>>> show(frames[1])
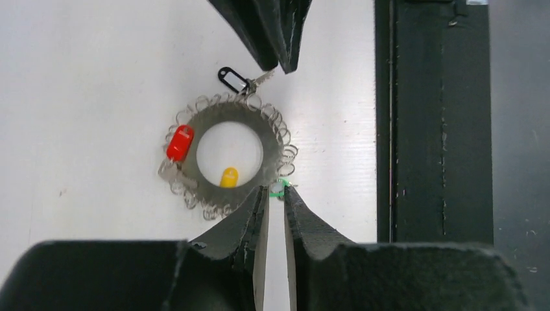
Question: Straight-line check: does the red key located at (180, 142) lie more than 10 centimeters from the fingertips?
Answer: Yes.

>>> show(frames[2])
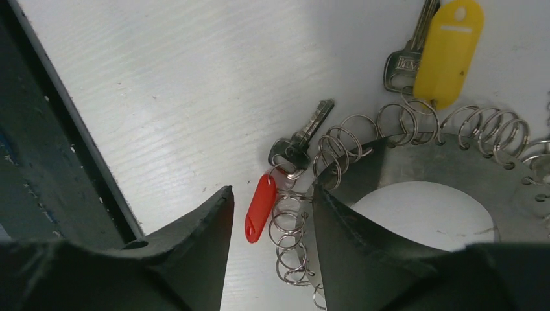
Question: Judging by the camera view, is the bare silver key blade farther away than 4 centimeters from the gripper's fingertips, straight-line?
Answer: Yes.

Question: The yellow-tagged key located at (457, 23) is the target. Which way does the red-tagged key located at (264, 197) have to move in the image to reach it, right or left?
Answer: Right.

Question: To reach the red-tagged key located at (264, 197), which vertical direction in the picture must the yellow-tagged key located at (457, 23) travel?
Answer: Down.

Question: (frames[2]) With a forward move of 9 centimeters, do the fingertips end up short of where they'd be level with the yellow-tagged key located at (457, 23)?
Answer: No.

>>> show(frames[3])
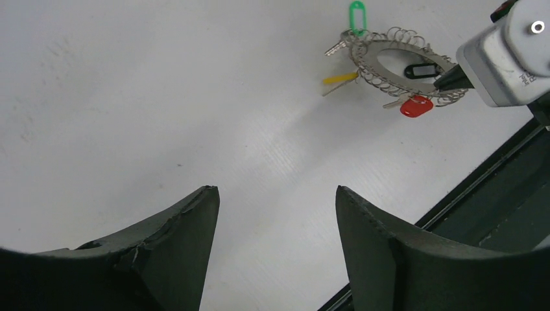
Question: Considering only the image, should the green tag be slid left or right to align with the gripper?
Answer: Left.

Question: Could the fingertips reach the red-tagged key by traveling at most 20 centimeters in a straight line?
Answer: No.

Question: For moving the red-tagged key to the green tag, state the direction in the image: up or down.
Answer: Up.

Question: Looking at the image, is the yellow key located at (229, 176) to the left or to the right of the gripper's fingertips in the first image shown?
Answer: Left.

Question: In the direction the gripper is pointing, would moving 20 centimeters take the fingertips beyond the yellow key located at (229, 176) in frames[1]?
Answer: Yes.

